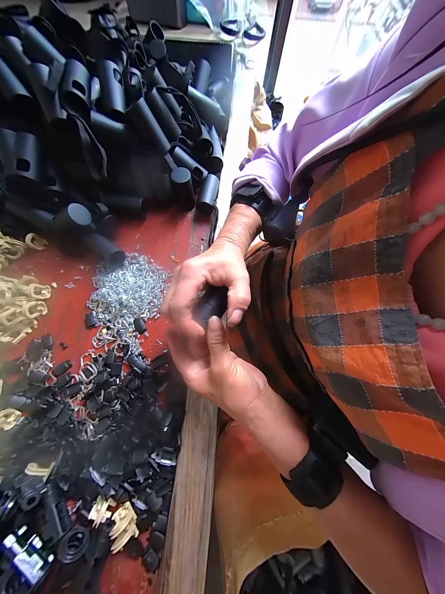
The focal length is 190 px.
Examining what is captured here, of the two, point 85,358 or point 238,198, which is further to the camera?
point 85,358

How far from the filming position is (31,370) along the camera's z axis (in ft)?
0.85

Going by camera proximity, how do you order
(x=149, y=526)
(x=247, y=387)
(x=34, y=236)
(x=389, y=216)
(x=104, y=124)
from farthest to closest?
(x=34, y=236) > (x=104, y=124) > (x=149, y=526) > (x=247, y=387) > (x=389, y=216)

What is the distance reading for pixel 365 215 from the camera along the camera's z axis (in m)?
0.12

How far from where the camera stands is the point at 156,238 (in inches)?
13.07

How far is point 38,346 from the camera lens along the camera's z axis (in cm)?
27.2

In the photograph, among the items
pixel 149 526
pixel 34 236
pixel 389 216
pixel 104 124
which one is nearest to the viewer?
pixel 389 216

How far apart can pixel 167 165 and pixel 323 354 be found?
342 millimetres

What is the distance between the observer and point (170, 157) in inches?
11.80

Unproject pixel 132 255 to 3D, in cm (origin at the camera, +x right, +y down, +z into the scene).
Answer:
(-15.0, -7.0, 31.7)

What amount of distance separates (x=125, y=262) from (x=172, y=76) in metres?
0.31

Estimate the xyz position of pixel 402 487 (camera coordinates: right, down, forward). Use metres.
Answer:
(0.143, 0.151, 0.151)

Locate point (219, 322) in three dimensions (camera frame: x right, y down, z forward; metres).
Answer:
(-0.003, 0.026, 0.192)

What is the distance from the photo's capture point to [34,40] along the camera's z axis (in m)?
0.26

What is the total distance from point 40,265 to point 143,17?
629mm

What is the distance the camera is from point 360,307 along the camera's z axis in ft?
0.46

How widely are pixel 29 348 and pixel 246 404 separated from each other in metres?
0.32

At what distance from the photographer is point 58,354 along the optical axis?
0.27 metres

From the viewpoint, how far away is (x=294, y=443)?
0.17 meters

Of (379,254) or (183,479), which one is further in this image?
(183,479)

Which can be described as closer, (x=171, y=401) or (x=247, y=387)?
(x=247, y=387)

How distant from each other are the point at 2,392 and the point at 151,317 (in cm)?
21.1

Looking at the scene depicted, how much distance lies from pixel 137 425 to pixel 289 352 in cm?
21.7
